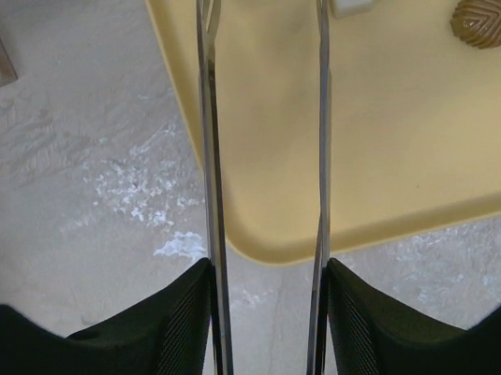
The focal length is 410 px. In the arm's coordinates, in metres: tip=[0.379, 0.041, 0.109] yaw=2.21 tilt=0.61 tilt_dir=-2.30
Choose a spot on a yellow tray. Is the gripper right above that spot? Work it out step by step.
Yellow tray: at (477, 133)
Going straight down, the gripper lands at: (291, 200)
Offset right in the image ~ 0.103 m
Offset up in the image ~ 0.041 m
Image right, in the arm's axes = (cos(yaw), sin(yaw)) = (cos(2.21), sin(2.21)) = (-0.597, 0.803)
Image up, in the arm's axes = (-sin(yaw), cos(yaw)) = (-0.803, -0.597)
Move = offset right * image right + offset up * image up = 0.103 * (-0.597, 0.803) + 0.041 * (-0.803, -0.597) = (-0.094, 0.058) m
Goal = tip + move = (0.379, 0.041) + (-0.094, 0.058) = (0.285, 0.099) m
Length of the move = sqrt((-0.094)**2 + 0.058**2) = 0.110 m
Lined up (within 0.02 m)? 0.110 >= 0.02, so no
